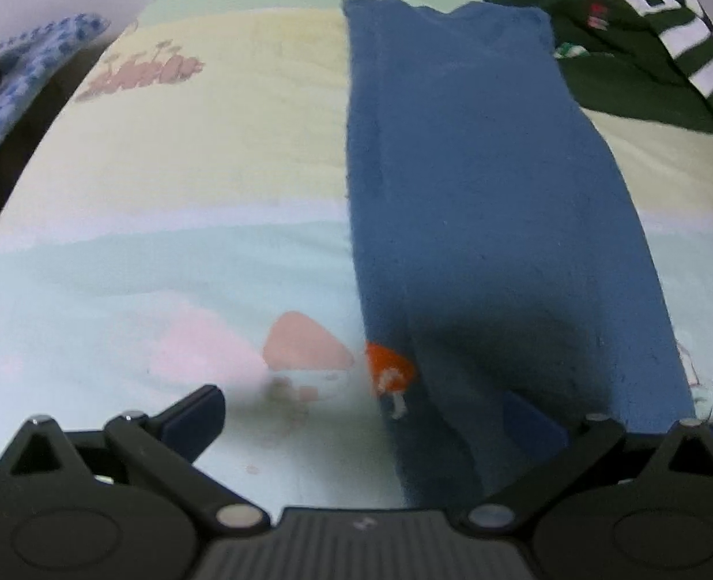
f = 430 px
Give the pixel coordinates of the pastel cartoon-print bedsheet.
(154,226)
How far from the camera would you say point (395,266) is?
8.3 inches.
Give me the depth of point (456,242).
8.4 inches.
